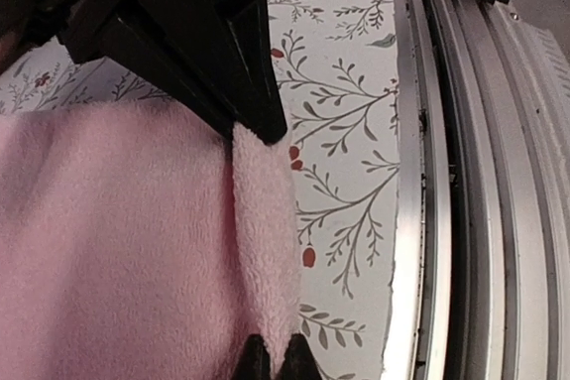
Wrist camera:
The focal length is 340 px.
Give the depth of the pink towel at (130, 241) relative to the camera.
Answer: About 12.5cm
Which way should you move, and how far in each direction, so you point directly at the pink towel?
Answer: Left: 5.8cm, up: 1.0cm
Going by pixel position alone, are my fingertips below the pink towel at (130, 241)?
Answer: Yes
